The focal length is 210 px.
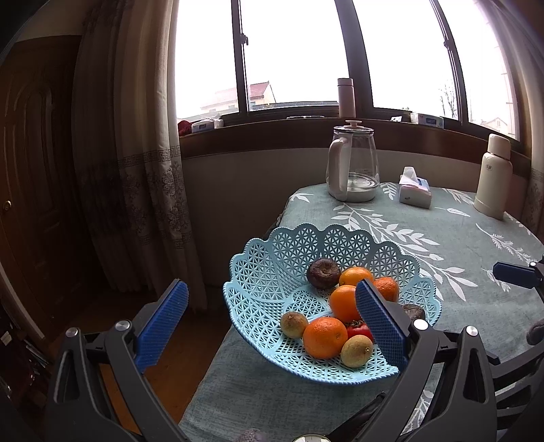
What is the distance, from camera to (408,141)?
0.624 meters

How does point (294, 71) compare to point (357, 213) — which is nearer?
point (357, 213)

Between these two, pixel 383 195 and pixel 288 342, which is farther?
pixel 383 195

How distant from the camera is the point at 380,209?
17.48 inches

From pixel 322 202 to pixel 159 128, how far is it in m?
0.711

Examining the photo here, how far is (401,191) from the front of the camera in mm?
469

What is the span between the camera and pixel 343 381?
9.6 centimetres

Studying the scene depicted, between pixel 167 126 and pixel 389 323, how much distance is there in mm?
944

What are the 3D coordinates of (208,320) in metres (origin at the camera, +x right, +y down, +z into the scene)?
(-0.332, 0.530, 1.020)

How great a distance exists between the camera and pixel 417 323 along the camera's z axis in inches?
2.43

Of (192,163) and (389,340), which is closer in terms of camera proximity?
(389,340)

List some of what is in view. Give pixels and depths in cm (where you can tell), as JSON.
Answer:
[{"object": "glass kettle", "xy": [354, 167]}, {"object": "cream thermos", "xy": [493, 177]}, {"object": "light blue lattice basket", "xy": [272, 272], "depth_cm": 24.7}, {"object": "tissue pack", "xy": [415, 187], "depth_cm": 44.3}, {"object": "red persimmon", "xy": [359, 329], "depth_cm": 15.8}]

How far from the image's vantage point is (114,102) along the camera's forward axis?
69.0cm

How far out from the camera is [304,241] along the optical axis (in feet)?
0.916

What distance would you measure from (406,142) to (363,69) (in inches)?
14.98

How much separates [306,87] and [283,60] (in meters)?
0.179

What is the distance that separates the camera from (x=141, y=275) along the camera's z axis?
1.190 meters

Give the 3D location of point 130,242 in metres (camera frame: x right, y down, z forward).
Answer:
(-0.872, 0.124, 1.093)
